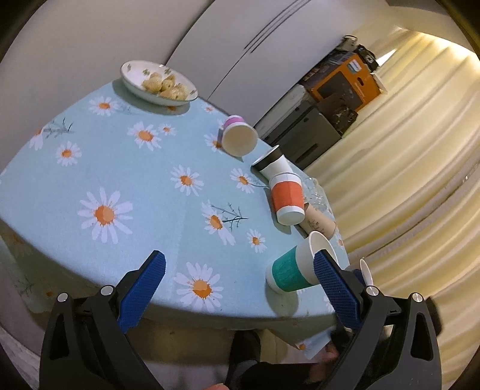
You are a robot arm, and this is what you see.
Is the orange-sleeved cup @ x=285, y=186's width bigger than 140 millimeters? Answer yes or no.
no

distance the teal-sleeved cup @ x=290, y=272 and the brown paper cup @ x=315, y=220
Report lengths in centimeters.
Straight line: 19.1 centimeters.

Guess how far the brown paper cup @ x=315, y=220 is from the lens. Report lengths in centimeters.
Somewhere near 38.0 centimeters.

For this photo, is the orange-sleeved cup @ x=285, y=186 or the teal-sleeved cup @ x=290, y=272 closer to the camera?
The teal-sleeved cup, by the look of it.

